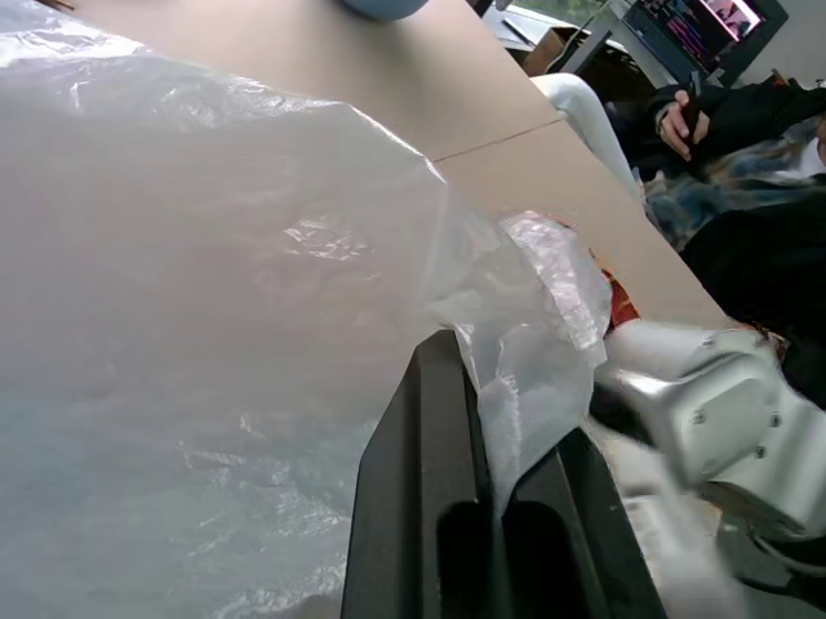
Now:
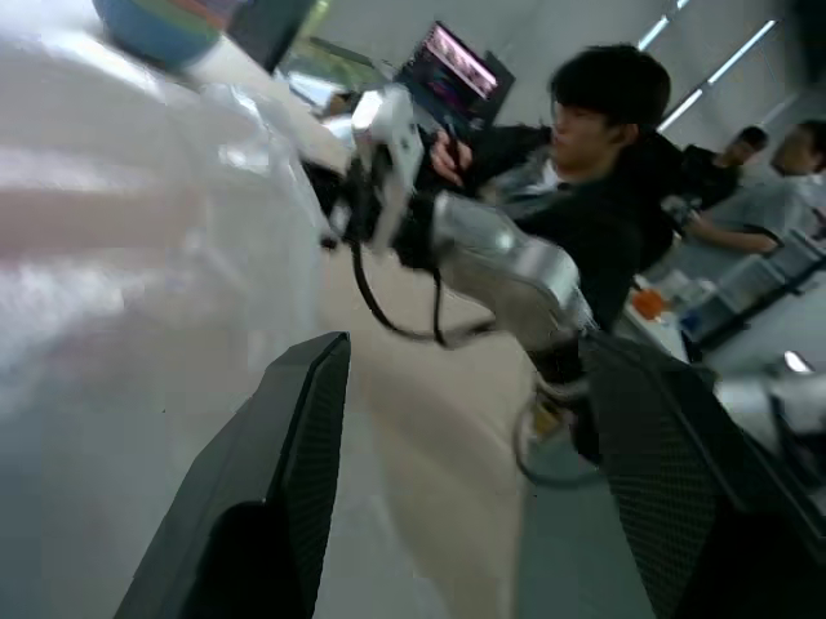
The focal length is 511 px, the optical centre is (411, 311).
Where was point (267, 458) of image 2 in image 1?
on the gripper
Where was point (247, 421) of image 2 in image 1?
on the gripper
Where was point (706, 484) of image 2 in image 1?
on the gripper
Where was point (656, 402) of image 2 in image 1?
on the gripper
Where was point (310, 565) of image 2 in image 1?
on the gripper
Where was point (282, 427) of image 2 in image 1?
on the gripper
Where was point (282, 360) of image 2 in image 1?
on the gripper
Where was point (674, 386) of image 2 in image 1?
on the gripper
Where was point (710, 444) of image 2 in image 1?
on the gripper
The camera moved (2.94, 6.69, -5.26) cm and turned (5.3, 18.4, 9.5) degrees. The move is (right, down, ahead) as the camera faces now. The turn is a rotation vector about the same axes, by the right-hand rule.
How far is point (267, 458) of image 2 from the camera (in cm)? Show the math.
Same point in image 1: it moves with the camera, so can't triangulate
Depth by eye ≈ 6.3 cm
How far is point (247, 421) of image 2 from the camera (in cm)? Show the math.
Same point in image 1: it moves with the camera, so can't triangulate
Depth by eye ≈ 7.0 cm
